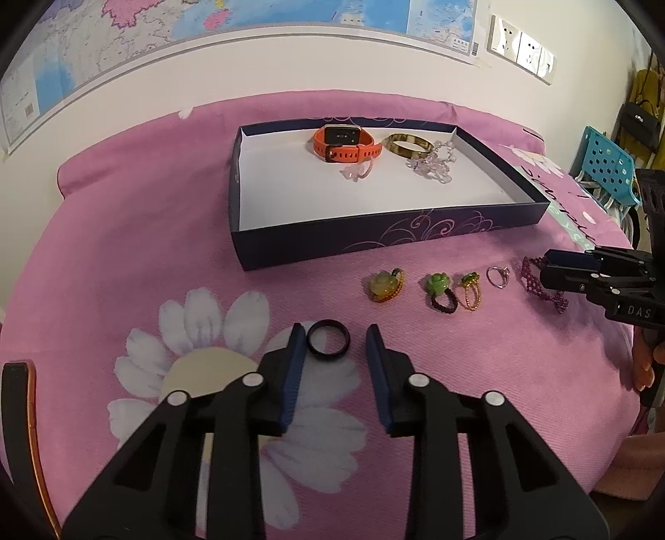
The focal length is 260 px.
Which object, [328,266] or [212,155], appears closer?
[328,266]

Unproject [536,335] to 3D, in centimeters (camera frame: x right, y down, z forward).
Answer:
(14.0, 4.7, 13.2)

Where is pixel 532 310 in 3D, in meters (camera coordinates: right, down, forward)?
(0.145, 0.031, 0.145)

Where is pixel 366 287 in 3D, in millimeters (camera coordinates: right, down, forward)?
(19, 11, 151)

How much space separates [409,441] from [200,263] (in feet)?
0.53

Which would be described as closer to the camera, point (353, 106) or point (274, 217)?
point (274, 217)

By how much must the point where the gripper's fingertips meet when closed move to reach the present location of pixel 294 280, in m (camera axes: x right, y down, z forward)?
(-0.024, -0.027, 0.020)

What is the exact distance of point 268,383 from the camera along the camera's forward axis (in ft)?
0.26

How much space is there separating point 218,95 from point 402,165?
0.915ft

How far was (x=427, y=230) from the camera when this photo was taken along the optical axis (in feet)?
0.56

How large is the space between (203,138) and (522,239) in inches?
16.13

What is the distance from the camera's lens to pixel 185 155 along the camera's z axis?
265mm

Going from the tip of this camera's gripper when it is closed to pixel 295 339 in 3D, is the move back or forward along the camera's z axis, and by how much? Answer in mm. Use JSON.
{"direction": "back", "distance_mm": 21}

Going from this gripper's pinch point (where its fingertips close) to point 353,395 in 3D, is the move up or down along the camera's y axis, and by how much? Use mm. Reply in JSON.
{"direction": "down", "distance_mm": 25}

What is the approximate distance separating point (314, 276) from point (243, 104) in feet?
0.97

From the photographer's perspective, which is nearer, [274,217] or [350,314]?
[350,314]

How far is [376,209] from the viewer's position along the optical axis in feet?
0.65

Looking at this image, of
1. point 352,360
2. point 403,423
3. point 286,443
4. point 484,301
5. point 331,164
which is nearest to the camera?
point 403,423

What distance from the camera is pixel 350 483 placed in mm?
82

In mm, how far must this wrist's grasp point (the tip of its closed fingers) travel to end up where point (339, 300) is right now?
21

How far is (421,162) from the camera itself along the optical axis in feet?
0.80

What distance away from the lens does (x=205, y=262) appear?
0.15 metres

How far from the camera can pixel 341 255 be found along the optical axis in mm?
166

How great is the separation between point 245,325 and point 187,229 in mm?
100

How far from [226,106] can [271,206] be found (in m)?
0.23

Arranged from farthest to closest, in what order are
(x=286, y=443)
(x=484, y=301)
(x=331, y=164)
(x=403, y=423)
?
(x=331, y=164) → (x=484, y=301) → (x=286, y=443) → (x=403, y=423)

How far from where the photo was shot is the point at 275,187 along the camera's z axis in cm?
20.6
